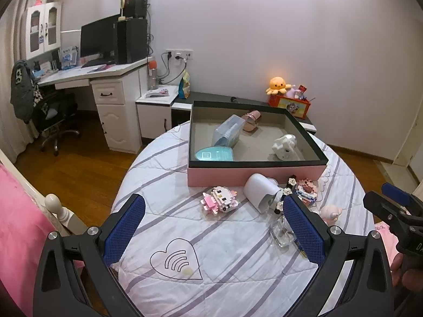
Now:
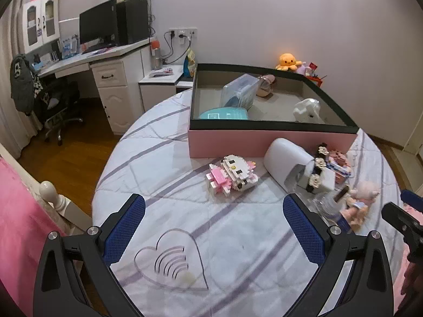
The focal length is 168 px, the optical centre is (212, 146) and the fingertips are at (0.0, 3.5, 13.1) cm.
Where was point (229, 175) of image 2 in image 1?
[217, 201]
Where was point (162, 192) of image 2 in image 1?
[168, 212]
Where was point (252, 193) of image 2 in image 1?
[233, 213]
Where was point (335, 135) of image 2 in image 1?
[304, 168]
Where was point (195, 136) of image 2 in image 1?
[193, 172]
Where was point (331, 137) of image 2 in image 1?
[300, 170]
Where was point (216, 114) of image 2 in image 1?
[208, 153]
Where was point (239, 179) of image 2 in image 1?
[224, 204]
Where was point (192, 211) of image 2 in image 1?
[190, 226]
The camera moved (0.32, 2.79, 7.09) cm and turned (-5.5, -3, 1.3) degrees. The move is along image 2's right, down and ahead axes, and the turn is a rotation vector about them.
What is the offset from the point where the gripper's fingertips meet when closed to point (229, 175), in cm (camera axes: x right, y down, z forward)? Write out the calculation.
Same point in image 1: (217, 201)
Lens distortion: small
Corrected for the turn = (217, 201) rotated by (5.5, 3, -1.3) degrees = (227, 184)
Shift in y = 184 - 175 = 9 px, too small to triangulate
Estimated depth: about 17.8 cm
Right of the camera = (x - centre x) * depth / focal length = (229 - 212) * 17.8 / 168 = 1.8 cm
Down from the camera = (y - centre y) * depth / focal length = (175 - 146) * 17.8 / 168 = 3.1 cm
Offset = (right, down, depth) - fingertips = (1.8, 3.1, 17.8) - (0.0, 3.5, 13.1) = (1.8, -0.4, 4.7) cm
Between the fingers? no
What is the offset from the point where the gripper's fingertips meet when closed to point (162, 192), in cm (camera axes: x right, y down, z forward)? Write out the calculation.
Same point in image 1: (168, 212)
Lens distortion: too large to triangulate
Estimated depth: about 17.7 cm
Right of the camera: about -5.6 cm
Down from the camera: about 5.1 cm
Offset = (right, down, depth) - fingertips = (-5.6, 5.1, 17.7) - (0.0, 3.5, 13.1) = (-5.6, 1.6, 4.6) cm
Between the fingers? no
